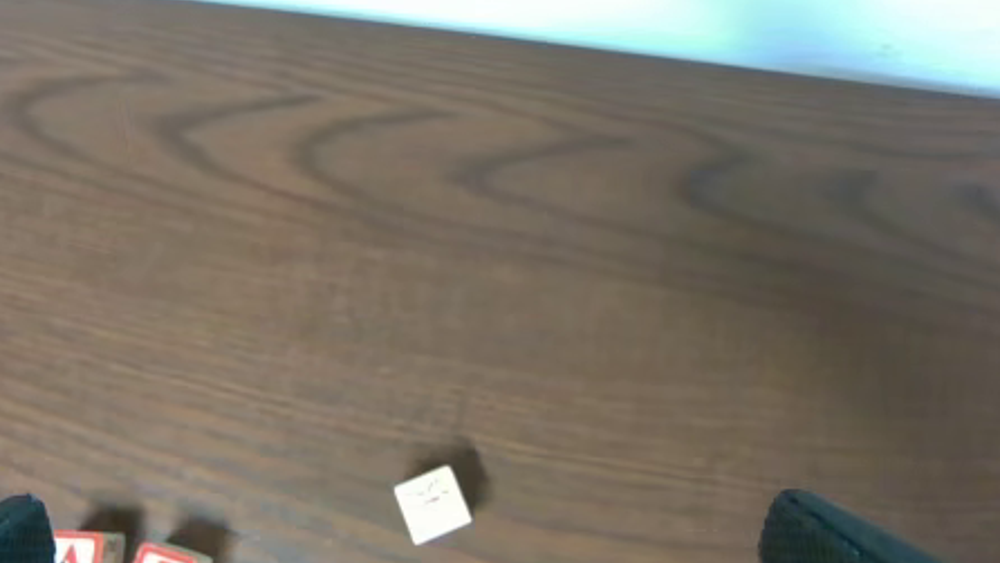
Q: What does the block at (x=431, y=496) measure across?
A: 3.0 centimetres
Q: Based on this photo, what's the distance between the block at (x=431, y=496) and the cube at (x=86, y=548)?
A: 17.7 centimetres
